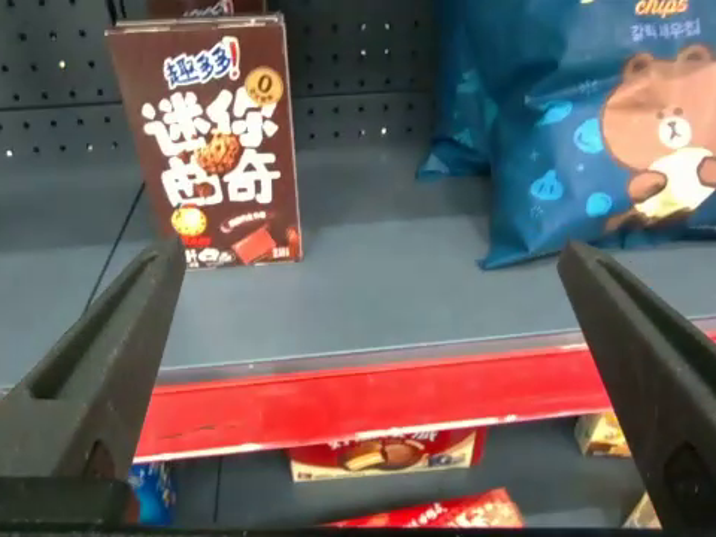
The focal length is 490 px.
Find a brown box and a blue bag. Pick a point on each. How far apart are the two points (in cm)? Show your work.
Brown box: pixel (208, 134), depth ≈ 29.6 cm
Blue bag: pixel (612, 121), depth ≈ 29.7 cm
Gap across the image ≈ 24.5 cm
Depth gap = 29.7 - 29.6 = 0.1 cm
Distance = √(gap across the image² + depth gap²) = √(24.5² + 0.1²) = 24.5 cm
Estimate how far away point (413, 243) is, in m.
0.360
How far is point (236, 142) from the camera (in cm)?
30.2
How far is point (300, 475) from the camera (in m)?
0.666
